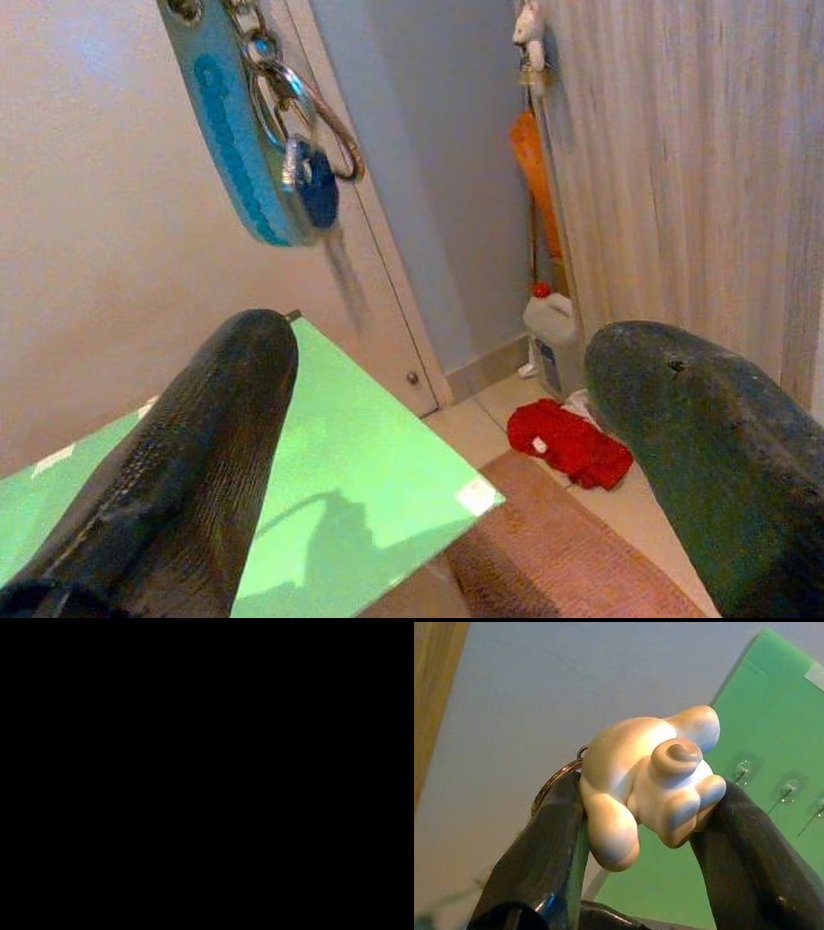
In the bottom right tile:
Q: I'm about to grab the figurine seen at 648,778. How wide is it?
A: Approx. 0.034 m.
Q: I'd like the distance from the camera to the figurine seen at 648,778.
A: Approx. 0.081 m.
